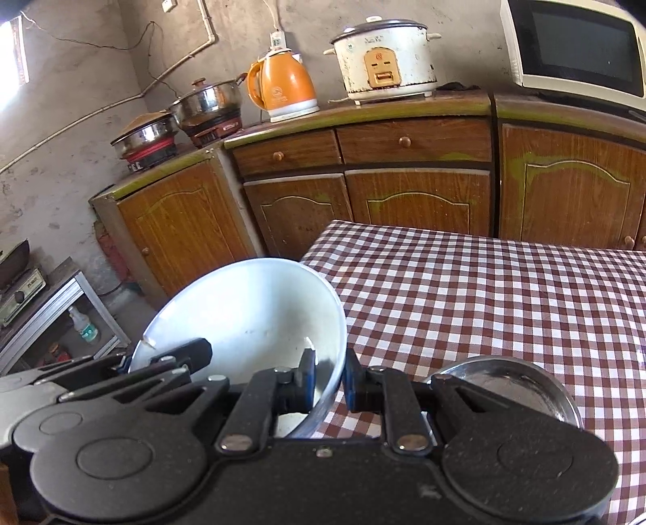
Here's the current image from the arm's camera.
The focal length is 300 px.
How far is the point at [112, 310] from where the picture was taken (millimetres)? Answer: 1565 millimetres
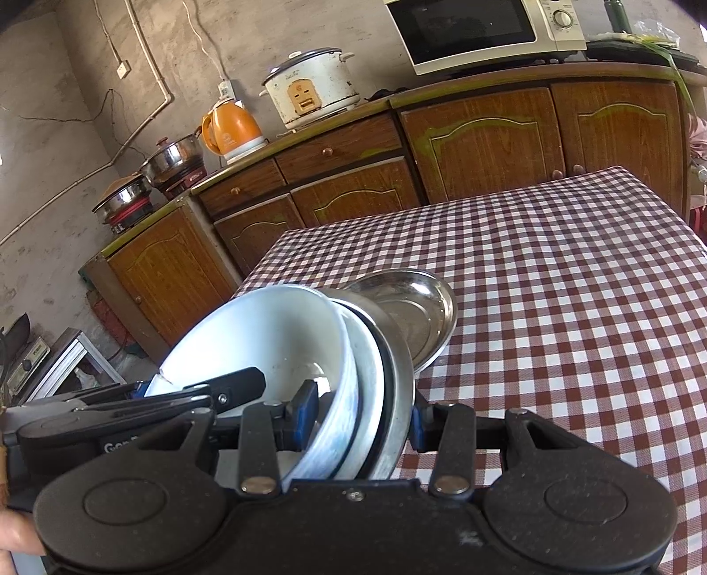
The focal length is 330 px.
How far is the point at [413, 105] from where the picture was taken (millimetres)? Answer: 668 millimetres
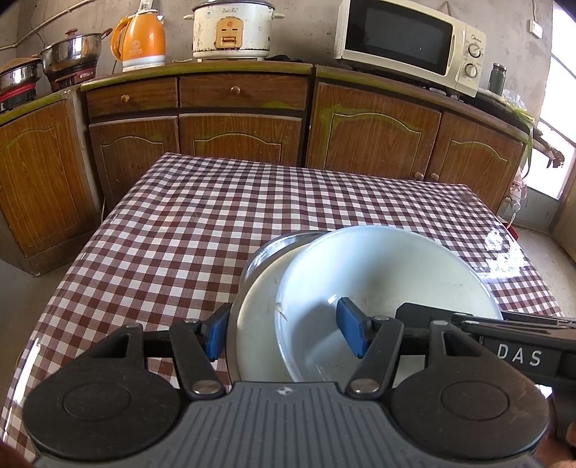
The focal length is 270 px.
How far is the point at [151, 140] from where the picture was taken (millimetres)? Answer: 736 millimetres
